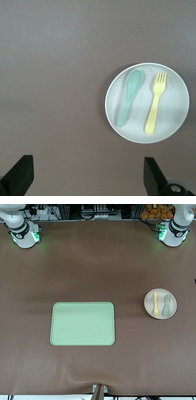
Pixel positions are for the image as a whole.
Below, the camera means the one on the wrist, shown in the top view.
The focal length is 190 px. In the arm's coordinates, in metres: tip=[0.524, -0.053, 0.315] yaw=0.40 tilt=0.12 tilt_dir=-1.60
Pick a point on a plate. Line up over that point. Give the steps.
Plate: at (147, 103)
Where the gripper would land: (102, 97)
Error right in the picture ≈ 0.112 m
Error up in the picture ≈ -0.018 m
Picture right, in the arm's axes = (cos(yaw), sin(yaw)) = (cos(0.40), sin(0.40)) = (0.921, 0.389)
Picture up, in the arm's axes = (-sin(yaw), cos(yaw)) = (-0.389, 0.921)
Move = error right × picture right + error up × picture up = 0.112 × (0.921, 0.389) + (-0.018) × (-0.389, 0.921) = (0.110, 0.027) m
Target = tip + move = (0.524, -0.053) + (0.110, 0.027) = (0.634, -0.026) m
Length of the move = √(0.110² + 0.027²) = 0.113 m
Lined up before moving (within 0.02 m)? 0.113 ≥ 0.02, so no
